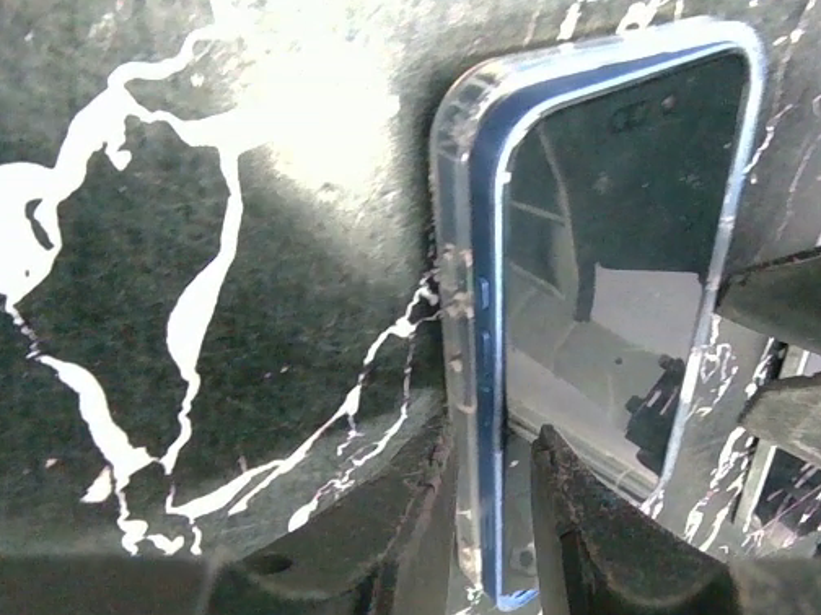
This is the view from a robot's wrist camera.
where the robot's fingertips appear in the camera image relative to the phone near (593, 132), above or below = below
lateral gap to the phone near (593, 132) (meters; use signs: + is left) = -0.018
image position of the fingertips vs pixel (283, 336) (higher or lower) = lower
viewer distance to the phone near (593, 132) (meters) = 0.124
